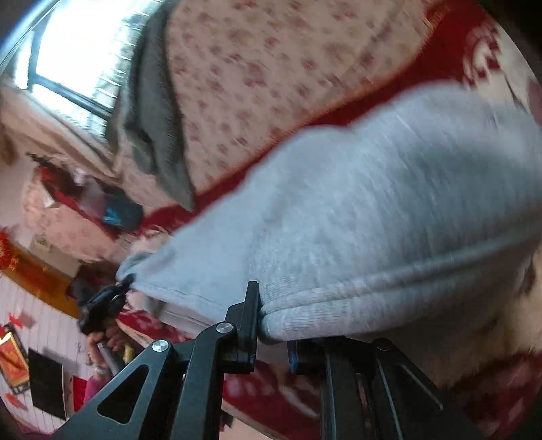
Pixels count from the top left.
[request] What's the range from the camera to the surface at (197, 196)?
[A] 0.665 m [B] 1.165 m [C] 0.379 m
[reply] A
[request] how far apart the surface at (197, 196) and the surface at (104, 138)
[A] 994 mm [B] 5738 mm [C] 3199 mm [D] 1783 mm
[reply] A
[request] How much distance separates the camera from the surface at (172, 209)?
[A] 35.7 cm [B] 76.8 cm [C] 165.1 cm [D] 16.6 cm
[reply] B
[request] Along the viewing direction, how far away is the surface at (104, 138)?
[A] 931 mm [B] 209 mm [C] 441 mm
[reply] A
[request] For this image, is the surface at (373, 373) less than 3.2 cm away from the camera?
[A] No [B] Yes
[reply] A
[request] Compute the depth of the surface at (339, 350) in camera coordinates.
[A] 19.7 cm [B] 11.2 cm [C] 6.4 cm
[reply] C
